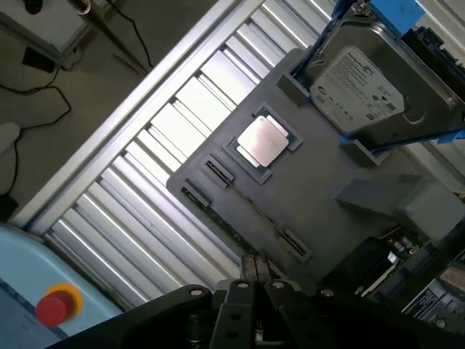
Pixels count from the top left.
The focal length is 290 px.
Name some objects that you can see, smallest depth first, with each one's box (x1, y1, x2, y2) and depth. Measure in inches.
gray plastic block: [337, 175, 465, 244], 6.7 in
silver CPU processor: [302, 7, 465, 147], 7.9 in
black electronic component: [321, 237, 392, 293], 9.8 in
red emergency stop button: [36, 290, 76, 326], 10.0 in
gray plastic block: [278, 72, 310, 106], 10.9 in
gray plastic block: [340, 140, 389, 167], 10.9 in
silver CPU processor: [237, 116, 289, 167], 11.5 in
black electronic component: [182, 187, 258, 254], 11.8 in
gray plastic tray: [167, 49, 425, 283], 12.0 in

